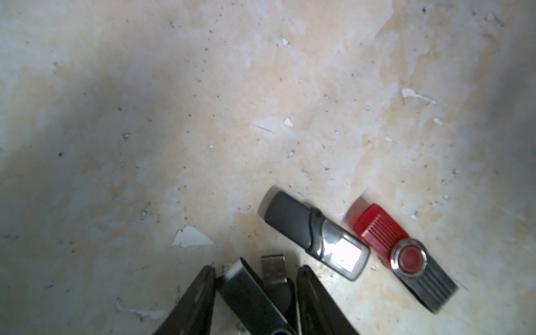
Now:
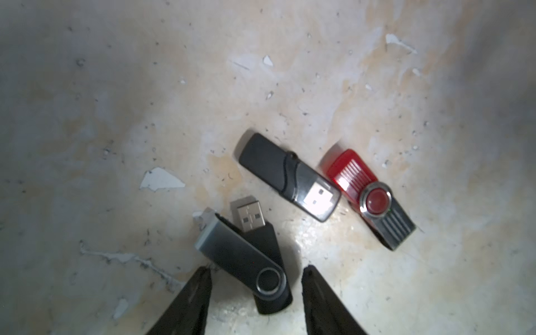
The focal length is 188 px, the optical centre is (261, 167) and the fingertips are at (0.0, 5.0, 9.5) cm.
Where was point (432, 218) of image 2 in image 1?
[476, 274]
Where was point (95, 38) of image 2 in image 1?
[139, 115]
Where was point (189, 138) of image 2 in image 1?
[217, 197]
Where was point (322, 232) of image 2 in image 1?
[352, 290]
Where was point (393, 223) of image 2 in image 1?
[431, 283]
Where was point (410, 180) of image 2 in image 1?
[444, 232]
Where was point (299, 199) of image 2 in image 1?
[327, 257]
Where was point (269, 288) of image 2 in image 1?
out of view
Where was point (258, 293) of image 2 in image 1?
out of view
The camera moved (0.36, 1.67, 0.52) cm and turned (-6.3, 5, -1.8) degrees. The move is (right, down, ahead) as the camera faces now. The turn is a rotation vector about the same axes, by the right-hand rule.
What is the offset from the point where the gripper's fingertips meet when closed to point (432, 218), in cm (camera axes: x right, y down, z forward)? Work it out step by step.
In image 1: (476, 274)
Lens distortion: small, but non-square pixels can throw off triangulation
Depth ≈ 10.8 cm
Right of the camera ≈ 9.9 cm
Down from the camera ≈ 2.8 cm
Offset = (right, down, depth) - fingertips = (9.9, 2.8, 10.8) - (0.0, 5.0, 9.5) = (9.9, -2.2, 1.3) cm
If I closed now, would that point be between the fingertips? no
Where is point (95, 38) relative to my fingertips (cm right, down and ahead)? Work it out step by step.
In image 1: (139, 115)
Lens distortion: small
Without the rotation = (139, 115) rotated by (6.3, -5, 1.8) degrees = (111, 83)
Shift in y = 83 - 38 = 45 px
Pixels from centre = 83 - 167 = -84 px
Depth = (focal length * move down - pixels from centre * move ahead) / shift = (188 * 1.67 - (-84) * 0.52) / 45 = (313.96 - (-43.68)) / 45 = 357.64 / 45 = 7.9 cm
Right of the camera ≈ -6.9 cm
Down from the camera ≈ -5.1 cm
Offset = (right, down, depth) - fingertips = (-6.9, -5.1, 7.9) - (0.0, 5.0, 9.5) = (-6.9, -10.1, -1.6) cm
If I closed now, would that point be between the fingertips? no
